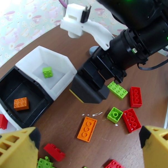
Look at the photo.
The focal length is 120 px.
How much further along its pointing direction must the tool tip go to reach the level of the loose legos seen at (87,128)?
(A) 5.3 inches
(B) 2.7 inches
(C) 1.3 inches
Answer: A
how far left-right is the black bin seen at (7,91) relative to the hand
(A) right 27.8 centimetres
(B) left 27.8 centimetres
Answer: B
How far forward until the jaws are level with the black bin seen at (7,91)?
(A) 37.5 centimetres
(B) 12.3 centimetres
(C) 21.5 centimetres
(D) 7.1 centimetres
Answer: C
